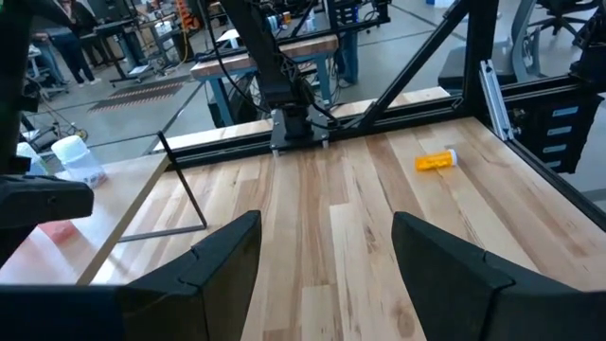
<question>If a text caption were centered exactly between the orange bottle at 440,160 and the white cap at 68,148, on which side of the caption would the white cap at 68,148 be: left or right?</question>
<answer>left</answer>
<question>If sunlight bounced off a mirror at the orange bottle at 440,160 and landed on the white cap at 68,148, which way in the frame would the reflected light travel, right or left?</question>
<answer>left</answer>
